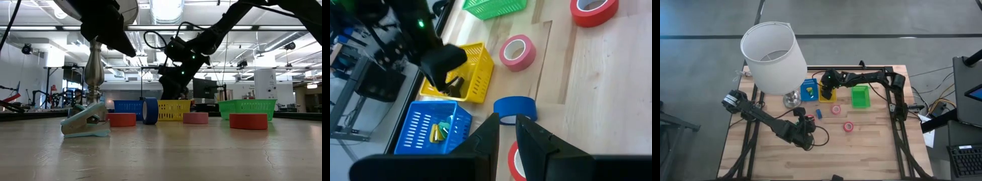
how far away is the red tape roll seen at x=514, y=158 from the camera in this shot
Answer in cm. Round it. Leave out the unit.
22
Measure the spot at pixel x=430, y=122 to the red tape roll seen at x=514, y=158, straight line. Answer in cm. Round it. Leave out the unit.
23
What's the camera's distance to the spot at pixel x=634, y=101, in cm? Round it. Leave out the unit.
18
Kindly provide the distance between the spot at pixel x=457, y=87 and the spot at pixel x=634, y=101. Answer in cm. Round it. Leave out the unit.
29
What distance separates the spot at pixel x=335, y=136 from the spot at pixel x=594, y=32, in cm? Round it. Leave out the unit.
337
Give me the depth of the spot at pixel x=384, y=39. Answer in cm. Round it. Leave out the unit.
23
